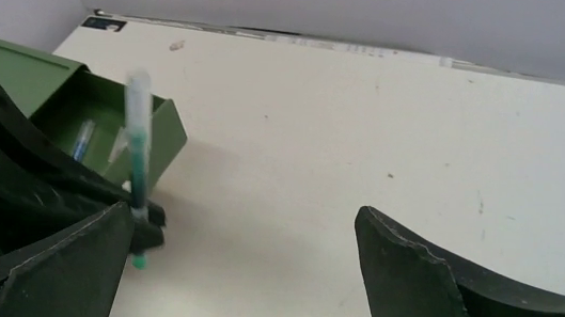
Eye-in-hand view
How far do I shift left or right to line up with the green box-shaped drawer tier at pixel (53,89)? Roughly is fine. 8 inches left
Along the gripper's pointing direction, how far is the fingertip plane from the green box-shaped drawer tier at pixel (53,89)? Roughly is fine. 10 inches
